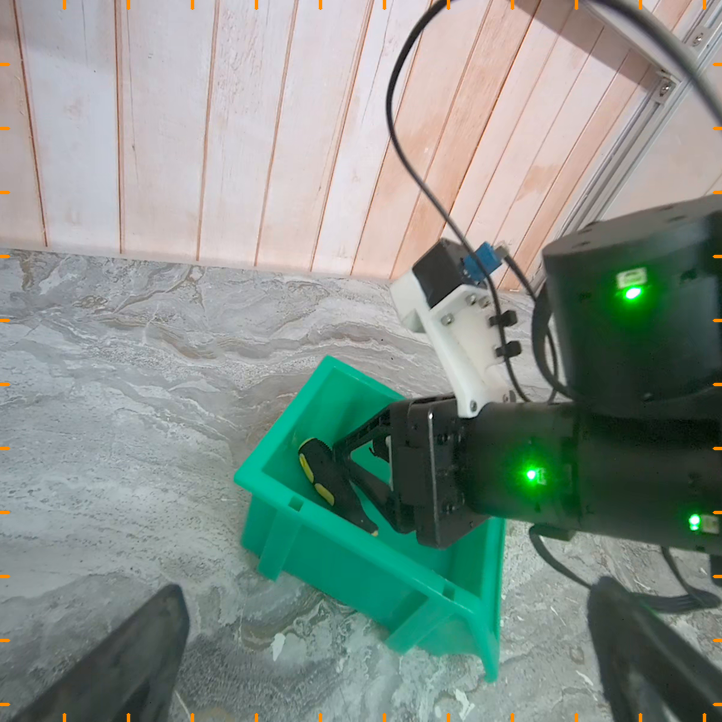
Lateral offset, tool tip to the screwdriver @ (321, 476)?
46 mm left, roughly.

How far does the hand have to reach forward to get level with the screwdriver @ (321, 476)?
Close to 166 mm.

